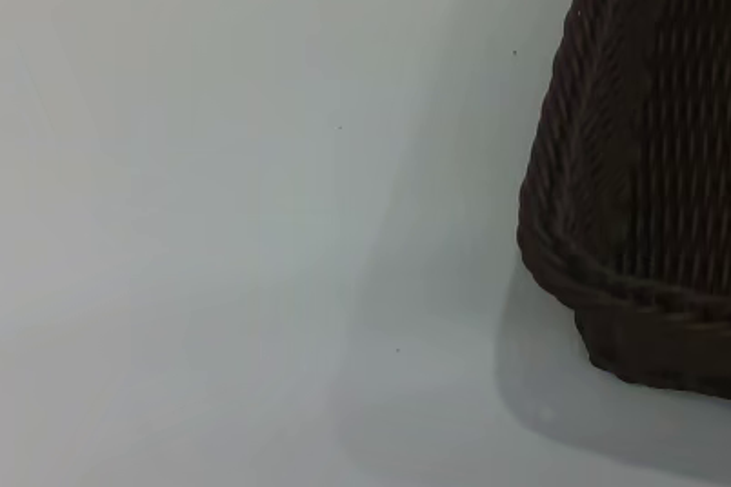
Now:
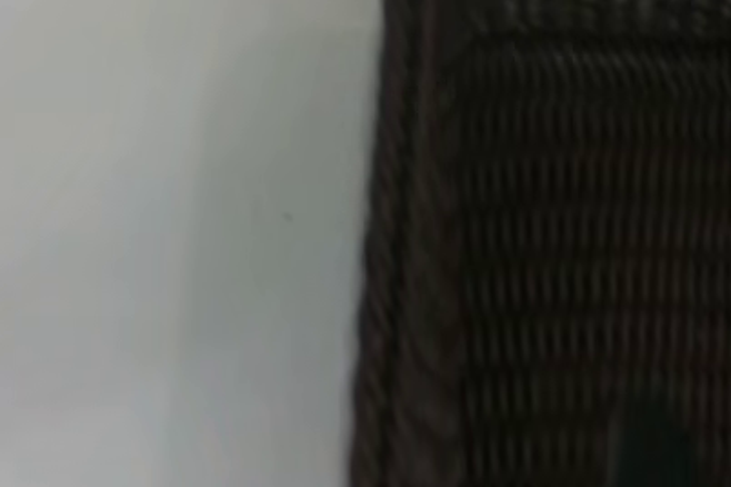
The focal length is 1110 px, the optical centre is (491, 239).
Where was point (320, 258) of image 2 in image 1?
[529, 68]
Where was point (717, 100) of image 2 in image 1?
out of view
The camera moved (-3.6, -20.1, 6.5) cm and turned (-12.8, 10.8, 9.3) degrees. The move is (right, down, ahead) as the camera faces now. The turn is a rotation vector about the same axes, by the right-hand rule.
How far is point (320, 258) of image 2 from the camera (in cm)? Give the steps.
In image 1: (529, 68)
Lens distortion: small
Corrected for the turn = (529, 68) rotated by (12.8, -10.8, -9.3) degrees = (262, -190)
Shift in y = -190 - 258 = -448 px
Pixels from centre = -190 - 239 = -429 px
Depth = (focal length * move down - pixels from centre * move ahead) / shift = (1110 * (-20.1) - (-429) * 6.5) / (-448) = (-22311 - (-2788.5)) / (-448) = -19522.5 / (-448) = 43.6 cm
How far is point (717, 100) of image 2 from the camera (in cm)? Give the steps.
In image 1: out of view, so can't triangulate
Depth by eye ≈ 47.9 cm
